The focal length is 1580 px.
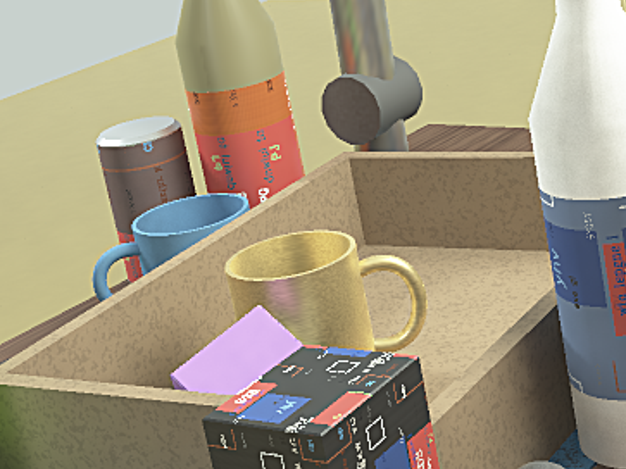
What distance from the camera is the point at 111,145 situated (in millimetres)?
1203

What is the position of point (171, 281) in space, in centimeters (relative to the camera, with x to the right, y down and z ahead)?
(-9.1, 3.0, 103.6)

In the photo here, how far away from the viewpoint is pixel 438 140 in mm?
1480

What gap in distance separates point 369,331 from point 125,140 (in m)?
0.321

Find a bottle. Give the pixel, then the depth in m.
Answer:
(231, 62), 1.157 m

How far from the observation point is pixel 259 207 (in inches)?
44.26

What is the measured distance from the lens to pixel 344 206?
120.0cm

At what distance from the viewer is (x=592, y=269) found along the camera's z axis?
0.789 meters

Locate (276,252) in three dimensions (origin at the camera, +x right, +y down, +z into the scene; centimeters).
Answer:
(-2.3, 1.1, 99.6)

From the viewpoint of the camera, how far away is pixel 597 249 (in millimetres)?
783

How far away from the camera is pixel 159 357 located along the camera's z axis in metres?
1.028

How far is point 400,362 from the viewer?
69.4 cm
